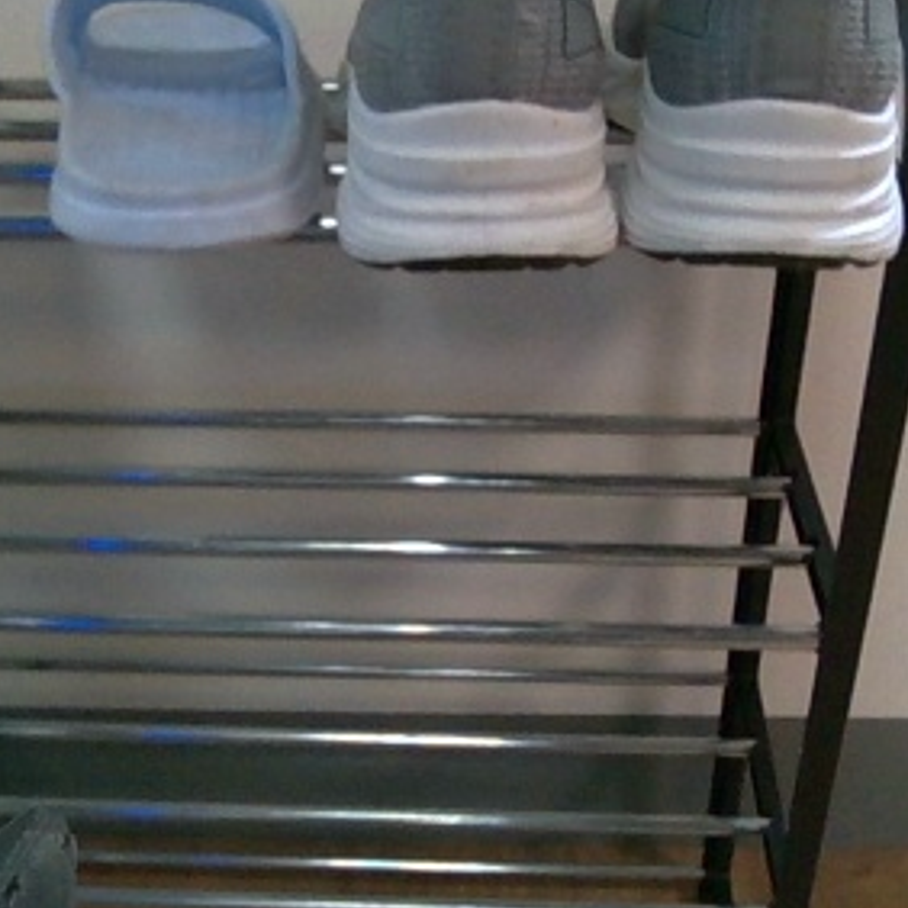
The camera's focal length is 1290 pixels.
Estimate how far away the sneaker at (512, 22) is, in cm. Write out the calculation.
Real span ≈ 7.4 cm
Edge pixels: (359, 22), (597, 22)
Apparent span = 597 - 359 = 238 px
Distance from the camera = focal length * real span / apparent span = 1290 * 7.4 / 238 = 40.1 cm
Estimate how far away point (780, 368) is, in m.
0.623
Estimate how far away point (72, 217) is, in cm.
44.2
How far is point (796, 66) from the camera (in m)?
0.369
